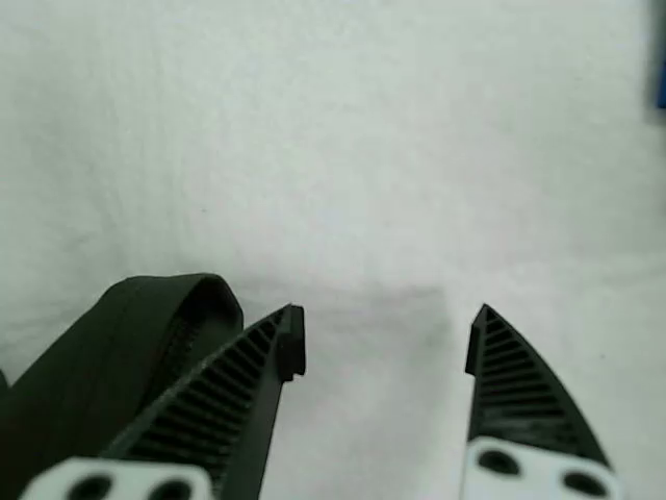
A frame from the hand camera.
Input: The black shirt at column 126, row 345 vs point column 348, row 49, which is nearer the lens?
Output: black shirt at column 126, row 345
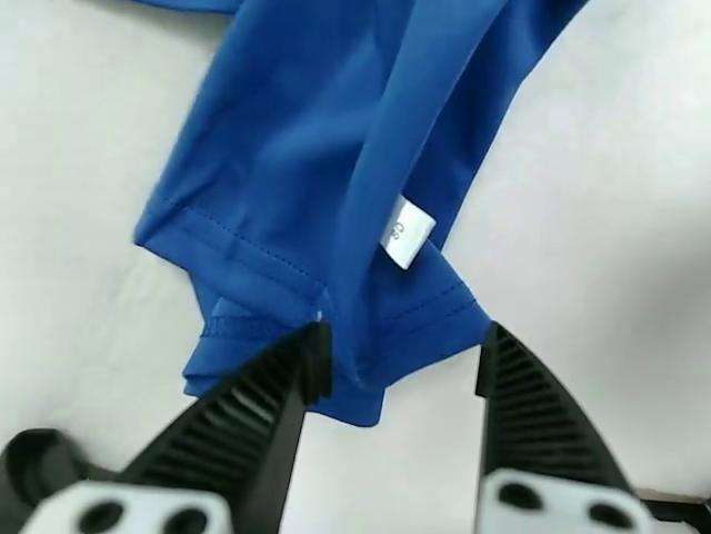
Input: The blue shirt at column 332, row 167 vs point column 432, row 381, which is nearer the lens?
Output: blue shirt at column 332, row 167
